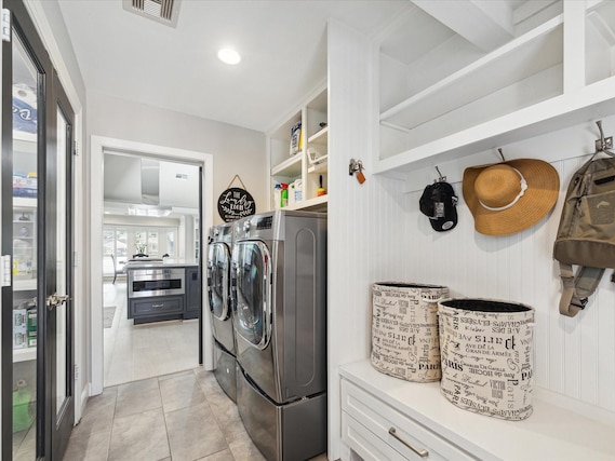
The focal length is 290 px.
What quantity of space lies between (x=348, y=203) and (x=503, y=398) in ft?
3.76

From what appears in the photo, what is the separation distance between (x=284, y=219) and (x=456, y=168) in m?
1.04

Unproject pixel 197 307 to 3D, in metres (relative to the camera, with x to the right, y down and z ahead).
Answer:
(-1.89, 1.32, 5.08)

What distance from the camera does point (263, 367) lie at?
1704 mm

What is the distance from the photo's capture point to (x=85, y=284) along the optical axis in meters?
2.38

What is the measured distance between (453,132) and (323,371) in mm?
1637

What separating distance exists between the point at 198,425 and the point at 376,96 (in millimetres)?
2506

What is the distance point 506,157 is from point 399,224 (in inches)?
27.9

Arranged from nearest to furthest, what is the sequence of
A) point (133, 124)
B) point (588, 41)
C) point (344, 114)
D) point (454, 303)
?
1. point (588, 41)
2. point (454, 303)
3. point (344, 114)
4. point (133, 124)

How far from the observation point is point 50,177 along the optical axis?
1467 millimetres

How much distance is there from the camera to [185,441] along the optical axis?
187 cm

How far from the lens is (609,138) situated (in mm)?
1134

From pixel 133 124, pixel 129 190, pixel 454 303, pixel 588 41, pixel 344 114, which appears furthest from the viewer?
pixel 129 190

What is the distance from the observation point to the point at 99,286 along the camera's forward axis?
2.49m

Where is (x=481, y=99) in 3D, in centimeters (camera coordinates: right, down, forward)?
(97, -73, 161)

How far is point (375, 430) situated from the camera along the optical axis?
1.42 m

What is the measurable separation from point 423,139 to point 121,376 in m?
3.35

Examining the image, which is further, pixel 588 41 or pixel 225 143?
pixel 225 143

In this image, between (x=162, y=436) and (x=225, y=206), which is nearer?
(x=162, y=436)

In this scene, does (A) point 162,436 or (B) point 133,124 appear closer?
(A) point 162,436

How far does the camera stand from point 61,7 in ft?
5.34

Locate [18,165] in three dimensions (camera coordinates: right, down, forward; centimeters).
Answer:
(-110, -25, 114)

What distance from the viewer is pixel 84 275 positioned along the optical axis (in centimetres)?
234
